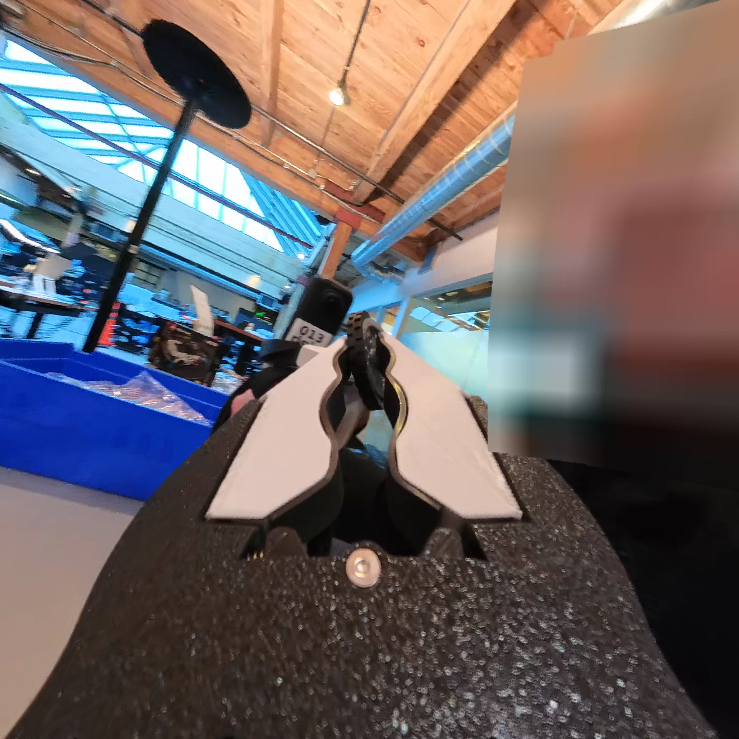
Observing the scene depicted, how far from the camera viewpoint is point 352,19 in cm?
228.8

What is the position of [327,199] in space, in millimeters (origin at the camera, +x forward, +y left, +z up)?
(4046, 545, 2212)

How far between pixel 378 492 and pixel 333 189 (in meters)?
4.32

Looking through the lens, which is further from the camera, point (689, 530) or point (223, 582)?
point (689, 530)

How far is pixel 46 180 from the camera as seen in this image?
4782 mm

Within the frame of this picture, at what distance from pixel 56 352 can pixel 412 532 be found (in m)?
0.60

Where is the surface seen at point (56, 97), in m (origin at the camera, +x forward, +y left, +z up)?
(4.303, 4.346, 3.780)

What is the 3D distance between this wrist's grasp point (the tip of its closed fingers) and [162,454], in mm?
307

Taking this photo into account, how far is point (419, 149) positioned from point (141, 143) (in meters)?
4.61

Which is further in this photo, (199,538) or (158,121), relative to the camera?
(158,121)

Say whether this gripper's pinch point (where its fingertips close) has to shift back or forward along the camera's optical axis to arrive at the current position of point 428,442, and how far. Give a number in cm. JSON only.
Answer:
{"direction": "back", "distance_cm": 7.2}

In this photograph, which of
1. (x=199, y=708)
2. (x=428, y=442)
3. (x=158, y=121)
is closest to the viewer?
(x=199, y=708)

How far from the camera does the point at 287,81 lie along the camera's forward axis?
117.47 inches

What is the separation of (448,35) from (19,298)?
3.43 meters

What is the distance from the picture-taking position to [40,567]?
0.734 feet

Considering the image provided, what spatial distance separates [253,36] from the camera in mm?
2678

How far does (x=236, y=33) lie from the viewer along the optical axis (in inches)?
106.49

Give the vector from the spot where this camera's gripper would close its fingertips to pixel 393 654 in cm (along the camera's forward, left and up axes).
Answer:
(-10.9, -0.3, -5.4)

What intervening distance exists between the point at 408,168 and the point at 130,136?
4514 mm

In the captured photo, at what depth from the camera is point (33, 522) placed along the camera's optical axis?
26.0 cm

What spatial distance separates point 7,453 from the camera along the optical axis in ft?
1.01

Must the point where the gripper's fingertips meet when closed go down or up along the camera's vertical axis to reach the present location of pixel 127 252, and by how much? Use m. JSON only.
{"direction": "up", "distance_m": 0.445}

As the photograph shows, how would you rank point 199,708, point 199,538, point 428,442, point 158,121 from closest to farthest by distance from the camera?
point 199,708
point 199,538
point 428,442
point 158,121

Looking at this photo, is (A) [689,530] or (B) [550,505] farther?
(A) [689,530]

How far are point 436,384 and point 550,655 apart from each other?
0.07 metres

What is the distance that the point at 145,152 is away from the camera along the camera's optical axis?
4996mm

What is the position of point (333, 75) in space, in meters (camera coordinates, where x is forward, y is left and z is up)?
(2.765, 0.324, 2.621)
